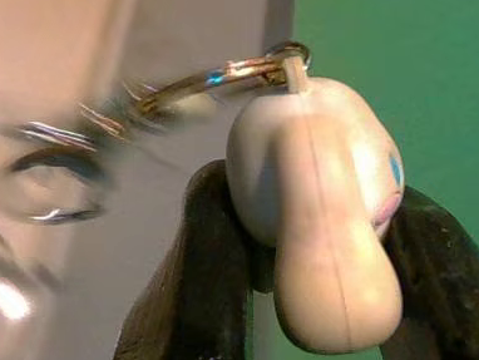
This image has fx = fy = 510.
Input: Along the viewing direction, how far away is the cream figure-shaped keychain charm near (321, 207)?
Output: Around 0.065 m.
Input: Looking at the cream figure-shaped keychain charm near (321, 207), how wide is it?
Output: Around 0.023 m.
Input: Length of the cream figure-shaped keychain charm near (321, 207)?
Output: Around 0.036 m.
